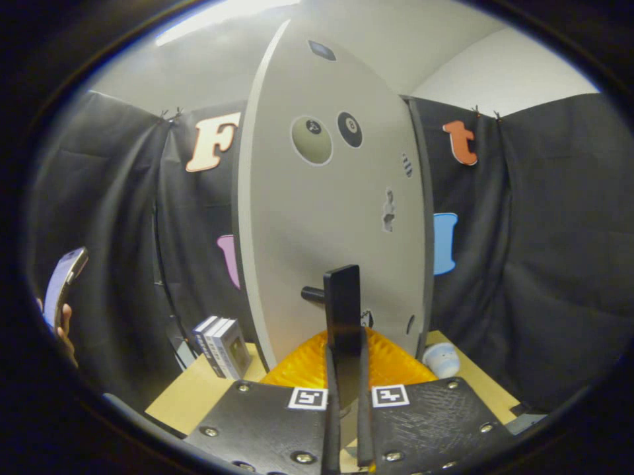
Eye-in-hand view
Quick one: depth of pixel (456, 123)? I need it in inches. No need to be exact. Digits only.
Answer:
29
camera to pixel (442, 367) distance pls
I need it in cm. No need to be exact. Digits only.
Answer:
51
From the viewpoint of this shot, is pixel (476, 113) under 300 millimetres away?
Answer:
no
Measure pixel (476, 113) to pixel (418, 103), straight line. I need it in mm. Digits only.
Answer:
358
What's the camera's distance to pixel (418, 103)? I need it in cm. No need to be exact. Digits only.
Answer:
74
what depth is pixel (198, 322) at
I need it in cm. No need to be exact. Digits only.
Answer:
82
